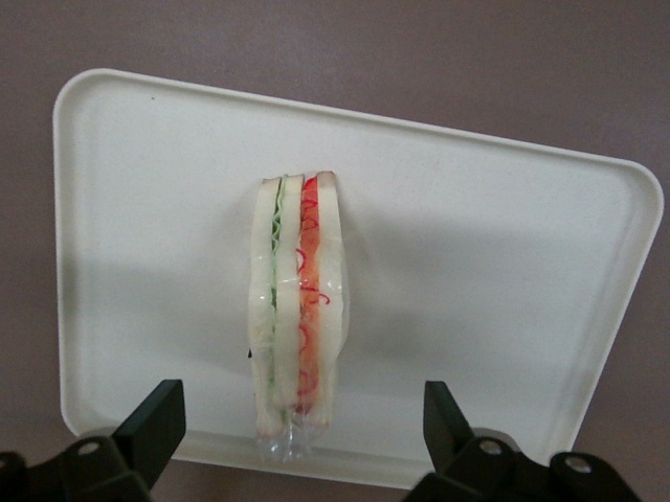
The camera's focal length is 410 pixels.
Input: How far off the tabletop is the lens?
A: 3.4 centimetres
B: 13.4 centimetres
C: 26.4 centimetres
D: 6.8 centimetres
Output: C
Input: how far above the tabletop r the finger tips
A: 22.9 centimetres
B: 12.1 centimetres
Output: B
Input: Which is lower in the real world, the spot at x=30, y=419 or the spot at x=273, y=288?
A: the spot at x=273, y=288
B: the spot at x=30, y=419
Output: B
